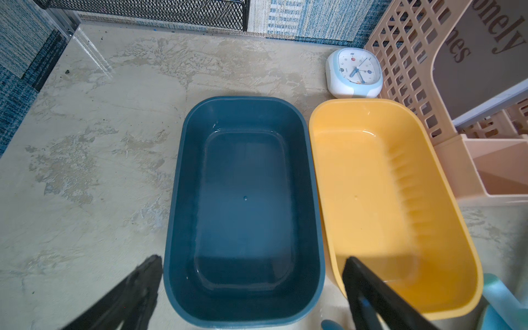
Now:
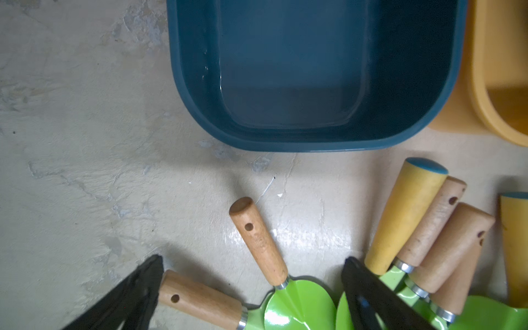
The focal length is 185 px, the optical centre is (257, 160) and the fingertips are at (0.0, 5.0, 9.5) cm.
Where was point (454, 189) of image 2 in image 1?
out of view
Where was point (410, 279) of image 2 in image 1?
out of view
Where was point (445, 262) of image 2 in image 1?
out of view
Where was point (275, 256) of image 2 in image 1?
out of view
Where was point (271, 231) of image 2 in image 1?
out of view
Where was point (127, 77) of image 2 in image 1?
[133, 248]
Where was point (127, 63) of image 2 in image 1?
[135, 239]
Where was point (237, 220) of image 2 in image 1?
out of view
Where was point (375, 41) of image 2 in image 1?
[295, 229]
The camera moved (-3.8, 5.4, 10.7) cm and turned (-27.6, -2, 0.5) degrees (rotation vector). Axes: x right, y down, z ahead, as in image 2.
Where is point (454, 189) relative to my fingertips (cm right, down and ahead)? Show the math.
Match in image 1: out of view, so can't triangulate
Estimated depth ≈ 14.3 cm
Right of the camera ≈ 15.4 cm
Down from the camera ≈ 2.1 cm
Offset = (right, down, depth) − fingertips = (15.4, 2.1, 14.3) − (0.0, 5.0, 9.5) = (15.4, -2.9, 4.8) cm
Is that point where the fingertips would close? no
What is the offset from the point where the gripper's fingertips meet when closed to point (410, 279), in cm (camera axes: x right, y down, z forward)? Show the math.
Match in image 1: out of view, so can't triangulate
Estimated depth ≈ 17.2 cm
Right of the camera ≈ 14.3 cm
Down from the camera ≈ 10.4 cm
Offset = (right, down, depth) − fingertips = (14.3, 10.4, 17.2) − (0.0, 5.0, 9.5) = (14.3, 5.4, 7.7) cm
Is that point where the fingertips would close? no
